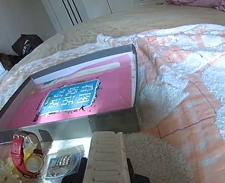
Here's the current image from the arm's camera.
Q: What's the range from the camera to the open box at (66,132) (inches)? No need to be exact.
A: 8 in.
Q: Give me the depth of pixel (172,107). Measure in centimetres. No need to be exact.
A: 20 cm.
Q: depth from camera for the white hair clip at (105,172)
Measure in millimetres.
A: 78 mm.
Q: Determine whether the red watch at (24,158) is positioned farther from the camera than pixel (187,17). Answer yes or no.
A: No.
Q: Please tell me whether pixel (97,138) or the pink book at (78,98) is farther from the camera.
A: The pink book at (78,98).
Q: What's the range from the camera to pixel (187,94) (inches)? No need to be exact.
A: 8 in.
